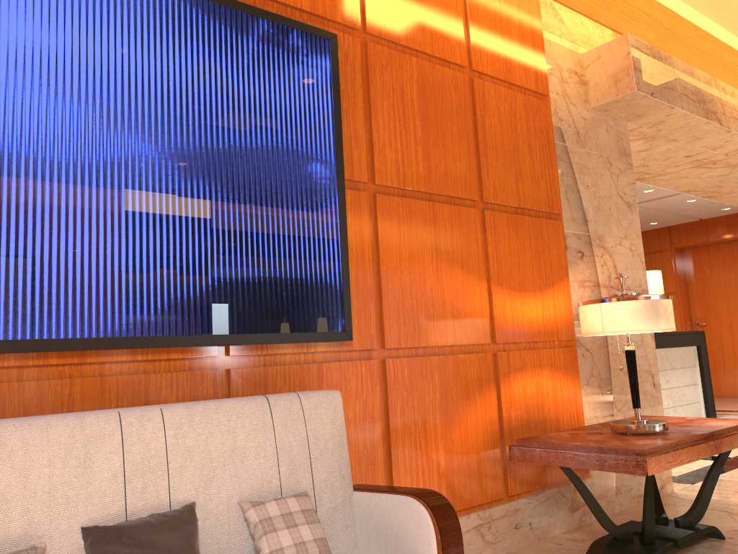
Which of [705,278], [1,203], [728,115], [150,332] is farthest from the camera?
[705,278]

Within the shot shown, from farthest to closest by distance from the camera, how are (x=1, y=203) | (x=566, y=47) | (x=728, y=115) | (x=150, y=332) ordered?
(x=728, y=115), (x=566, y=47), (x=150, y=332), (x=1, y=203)

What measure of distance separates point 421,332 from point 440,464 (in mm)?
642

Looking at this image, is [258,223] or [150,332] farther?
[258,223]

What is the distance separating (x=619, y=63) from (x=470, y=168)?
66.0 inches

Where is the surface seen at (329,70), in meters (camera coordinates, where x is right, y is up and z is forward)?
(-0.18, 0.85, 2.99)

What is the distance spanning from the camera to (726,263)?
441 inches

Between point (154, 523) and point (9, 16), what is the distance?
5.59 feet

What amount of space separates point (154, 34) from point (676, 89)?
3883 mm

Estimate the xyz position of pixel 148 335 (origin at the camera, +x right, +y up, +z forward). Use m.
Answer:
(-0.78, -0.30, 2.26)

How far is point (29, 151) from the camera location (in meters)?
2.12

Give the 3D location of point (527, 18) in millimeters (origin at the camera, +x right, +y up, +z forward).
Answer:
(1044, 1536, 4214)

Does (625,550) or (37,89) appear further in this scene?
(625,550)

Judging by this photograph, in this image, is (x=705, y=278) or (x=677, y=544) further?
(x=705, y=278)

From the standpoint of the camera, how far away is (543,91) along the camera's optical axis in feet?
13.7

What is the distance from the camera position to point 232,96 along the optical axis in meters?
2.64

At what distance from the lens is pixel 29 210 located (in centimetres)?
208

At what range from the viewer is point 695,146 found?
5673mm

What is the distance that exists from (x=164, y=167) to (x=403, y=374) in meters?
1.45

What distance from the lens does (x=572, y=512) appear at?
12.3 feet

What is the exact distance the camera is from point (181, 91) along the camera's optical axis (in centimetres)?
250

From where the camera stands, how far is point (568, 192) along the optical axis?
4270 mm

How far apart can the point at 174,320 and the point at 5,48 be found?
1.07 meters
